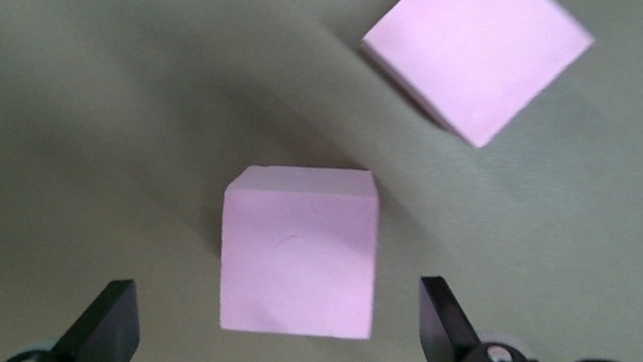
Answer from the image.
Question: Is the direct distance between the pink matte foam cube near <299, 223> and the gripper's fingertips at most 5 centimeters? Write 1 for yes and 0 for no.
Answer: 1

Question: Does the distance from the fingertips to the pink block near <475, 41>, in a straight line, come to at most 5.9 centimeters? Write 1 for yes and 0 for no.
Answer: 0

